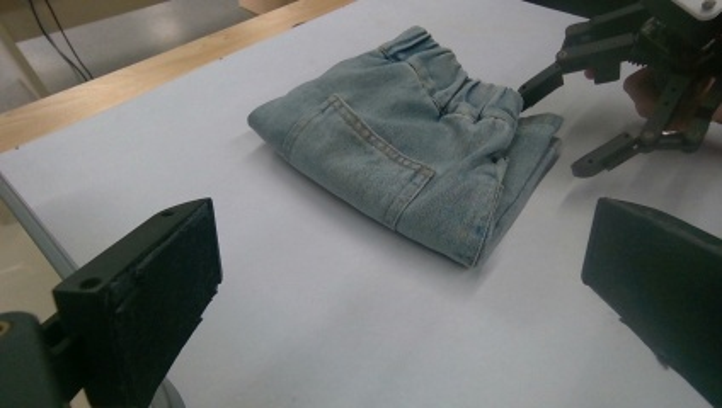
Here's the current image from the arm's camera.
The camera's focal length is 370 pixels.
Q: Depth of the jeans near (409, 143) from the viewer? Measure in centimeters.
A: 25.5 centimetres
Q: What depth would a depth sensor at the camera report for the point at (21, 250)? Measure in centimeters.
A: 23.7 centimetres
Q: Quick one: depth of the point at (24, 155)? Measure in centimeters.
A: 29.7 centimetres
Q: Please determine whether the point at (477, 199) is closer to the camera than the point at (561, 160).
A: yes
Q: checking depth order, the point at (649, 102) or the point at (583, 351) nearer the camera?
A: the point at (583, 351)
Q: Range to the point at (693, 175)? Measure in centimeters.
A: 29.7 centimetres
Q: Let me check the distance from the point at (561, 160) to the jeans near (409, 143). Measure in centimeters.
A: 14.3 centimetres
